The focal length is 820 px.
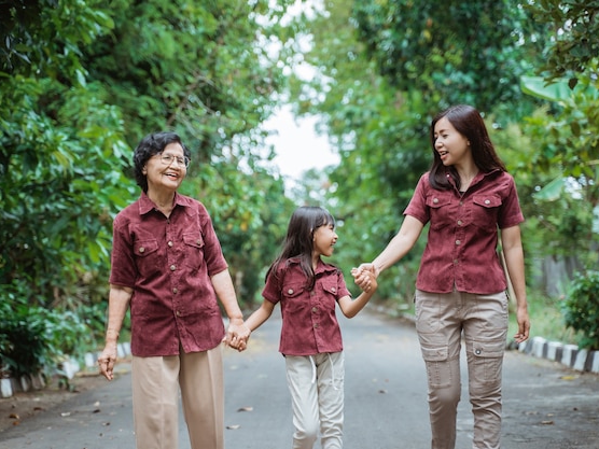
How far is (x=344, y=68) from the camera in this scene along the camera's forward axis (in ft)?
75.9

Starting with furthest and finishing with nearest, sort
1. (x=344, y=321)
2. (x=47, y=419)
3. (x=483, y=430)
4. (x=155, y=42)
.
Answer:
(x=344, y=321) → (x=155, y=42) → (x=47, y=419) → (x=483, y=430)

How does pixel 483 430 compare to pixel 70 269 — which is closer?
pixel 483 430

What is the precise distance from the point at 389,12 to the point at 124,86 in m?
4.93

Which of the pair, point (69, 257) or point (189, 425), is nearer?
point (189, 425)

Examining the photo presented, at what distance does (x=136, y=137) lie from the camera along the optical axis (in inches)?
540

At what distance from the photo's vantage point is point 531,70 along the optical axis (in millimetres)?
13653

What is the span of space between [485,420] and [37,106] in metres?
8.58

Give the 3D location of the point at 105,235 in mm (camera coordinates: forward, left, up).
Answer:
(8942, 2119, -117)

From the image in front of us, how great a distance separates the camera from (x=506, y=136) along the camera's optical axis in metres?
18.3

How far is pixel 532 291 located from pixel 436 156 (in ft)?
50.2

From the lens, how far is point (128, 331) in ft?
52.0

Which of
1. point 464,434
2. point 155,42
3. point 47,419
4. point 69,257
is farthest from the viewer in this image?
point 155,42

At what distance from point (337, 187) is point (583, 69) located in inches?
646

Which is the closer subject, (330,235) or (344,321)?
(330,235)

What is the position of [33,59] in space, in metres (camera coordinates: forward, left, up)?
(7.55, 2.45, 1.52)

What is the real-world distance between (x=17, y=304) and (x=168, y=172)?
5.41m

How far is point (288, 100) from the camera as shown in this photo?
77.8 ft

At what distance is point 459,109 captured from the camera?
4548 mm

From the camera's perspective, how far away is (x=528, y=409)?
24.1ft

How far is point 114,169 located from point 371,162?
1064cm

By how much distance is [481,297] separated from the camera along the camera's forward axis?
14.3 ft

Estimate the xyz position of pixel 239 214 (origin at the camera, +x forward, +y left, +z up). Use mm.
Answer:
(16603, 1209, 196)
